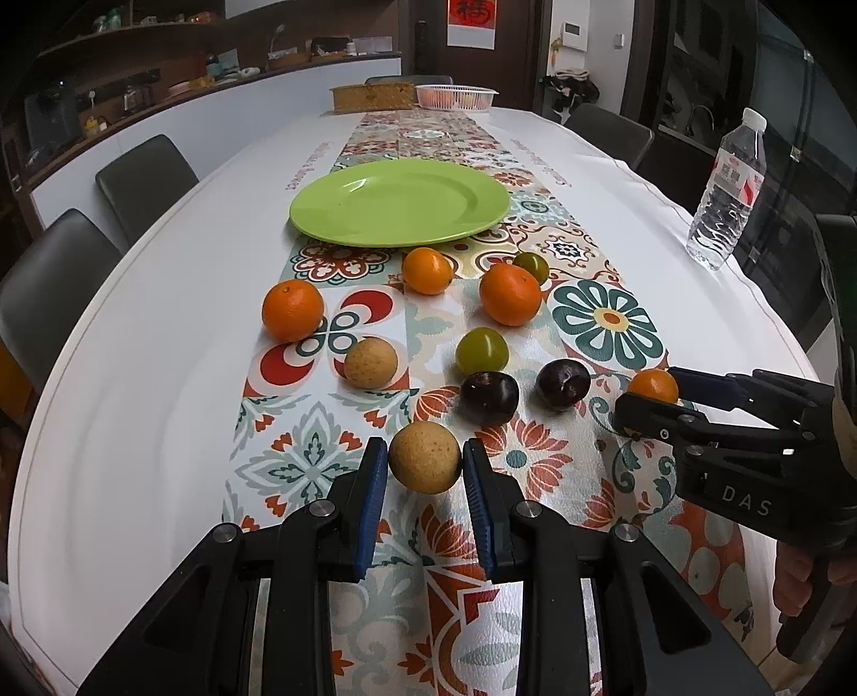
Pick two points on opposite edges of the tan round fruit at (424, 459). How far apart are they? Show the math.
Actual size ≈ 2.7 cm
Opposite edges: (424, 421), (424, 493)
Size in the image = 493 - 421 = 72 px
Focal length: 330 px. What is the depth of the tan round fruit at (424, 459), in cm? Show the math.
Depth = focal length · actual size / size in the image = 330 · 2.7 / 72 = 12.4 cm
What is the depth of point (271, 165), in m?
0.450
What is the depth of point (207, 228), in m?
0.311
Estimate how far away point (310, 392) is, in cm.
17.3
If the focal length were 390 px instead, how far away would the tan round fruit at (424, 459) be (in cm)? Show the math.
Depth = focal length · actual size / size in the image = 390 · 2.7 / 72 = 14.6 cm
